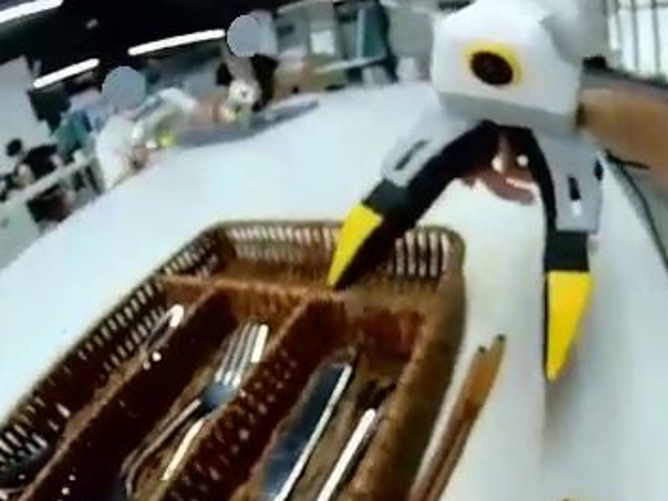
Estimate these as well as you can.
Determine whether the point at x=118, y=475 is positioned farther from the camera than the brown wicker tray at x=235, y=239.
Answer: Nope.
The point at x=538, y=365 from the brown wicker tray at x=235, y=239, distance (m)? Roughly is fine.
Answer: 0.30 m.
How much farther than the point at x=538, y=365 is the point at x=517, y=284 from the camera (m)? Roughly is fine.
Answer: 0.08 m.
